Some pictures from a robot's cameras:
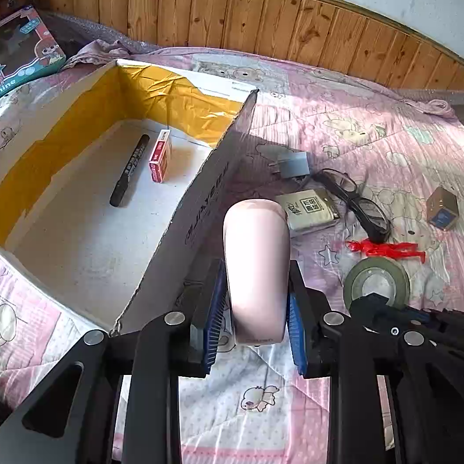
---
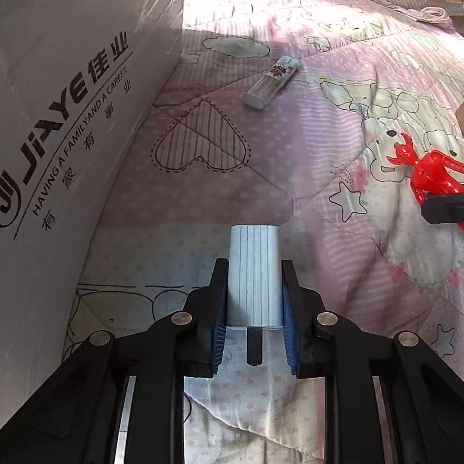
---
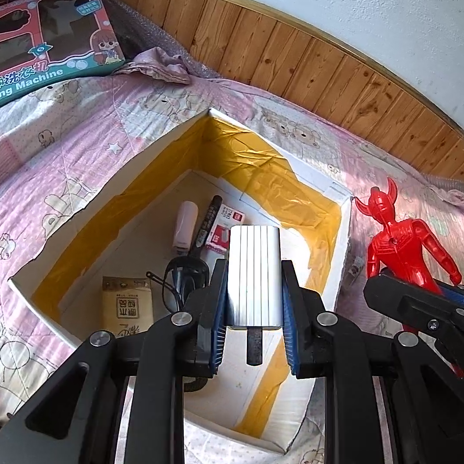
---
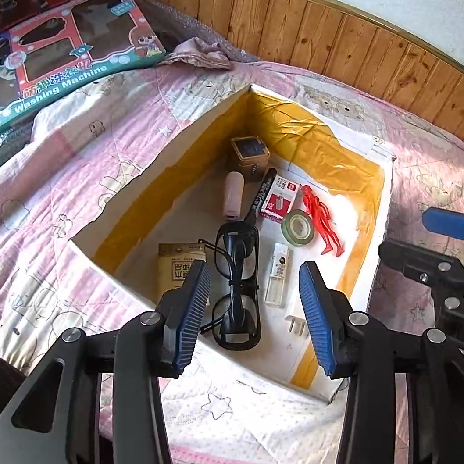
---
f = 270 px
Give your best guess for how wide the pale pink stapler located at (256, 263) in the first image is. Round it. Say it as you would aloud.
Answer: Two centimetres
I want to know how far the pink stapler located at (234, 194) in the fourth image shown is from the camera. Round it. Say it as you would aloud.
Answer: Thirty-four centimetres
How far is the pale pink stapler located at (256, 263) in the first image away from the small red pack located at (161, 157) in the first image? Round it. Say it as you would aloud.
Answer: Twenty-eight centimetres
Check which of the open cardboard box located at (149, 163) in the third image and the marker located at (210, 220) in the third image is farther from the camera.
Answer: The marker
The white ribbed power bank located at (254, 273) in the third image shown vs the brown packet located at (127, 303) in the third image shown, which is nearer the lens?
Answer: The white ribbed power bank
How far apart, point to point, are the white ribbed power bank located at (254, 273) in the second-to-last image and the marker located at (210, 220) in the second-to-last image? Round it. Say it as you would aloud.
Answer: Twenty-six centimetres
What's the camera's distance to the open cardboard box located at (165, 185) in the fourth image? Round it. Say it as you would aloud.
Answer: Twenty-nine centimetres
